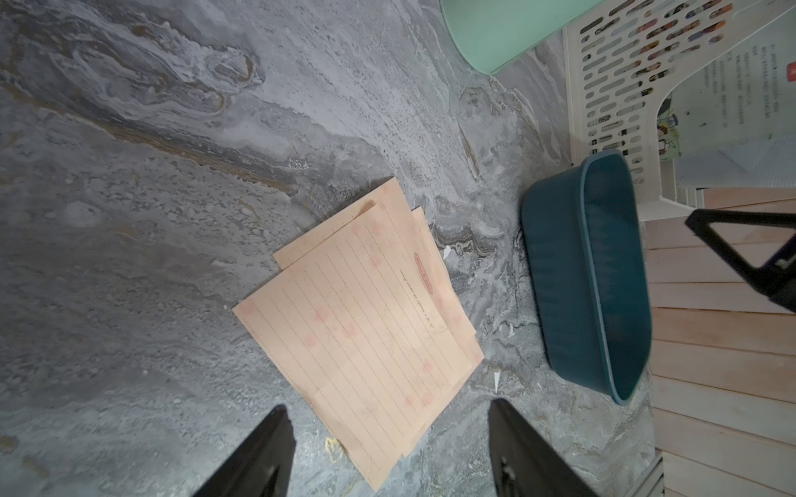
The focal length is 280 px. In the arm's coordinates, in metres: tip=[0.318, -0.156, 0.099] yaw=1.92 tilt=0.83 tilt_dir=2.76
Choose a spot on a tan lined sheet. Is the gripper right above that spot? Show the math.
Tan lined sheet: pixel (349, 326)
Going straight down, the gripper lands at: (307, 360)
Gap right in the image ≈ 0.027 m
Gap up in the image ≈ 0.016 m
Image right, in the arm's axes = (cos(yaw), sin(yaw)) = (cos(1.92), sin(1.92)) = (-0.342, 0.940)
Image up, in the arm's axes = (-sin(yaw), cos(yaw)) = (-0.940, -0.342)
Move = gap right * image right + gap up * image up = 0.027 * (-0.342, 0.940) + 0.016 * (-0.940, -0.342) = (-0.024, 0.020) m
Goal = tip + move = (0.318, -0.156) + (-0.024, 0.020) = (0.294, -0.136) m
Length of the move = sqrt((-0.024)^2 + 0.020^2) = 0.031 m
Lined up (within 0.02 m)? 0.031 >= 0.02, so no
